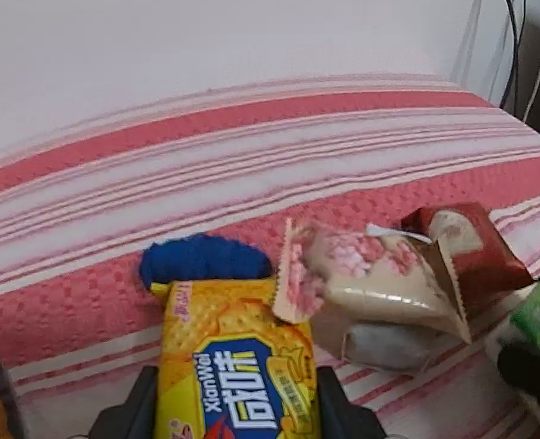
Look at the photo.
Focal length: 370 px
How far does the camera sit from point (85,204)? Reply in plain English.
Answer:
The camera is separated from point (85,204) by 202mm.
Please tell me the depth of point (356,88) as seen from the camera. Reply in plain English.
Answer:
The depth of point (356,88) is 377mm.
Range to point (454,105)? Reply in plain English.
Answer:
The distance from the camera to point (454,105) is 387mm.
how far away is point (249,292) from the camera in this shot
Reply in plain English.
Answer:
In this image, the depth of point (249,292) is roughly 113mm.
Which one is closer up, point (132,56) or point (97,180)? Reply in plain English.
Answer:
In this photo, of point (132,56) and point (97,180), the one closer to the camera is point (97,180).
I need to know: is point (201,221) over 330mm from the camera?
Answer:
nope
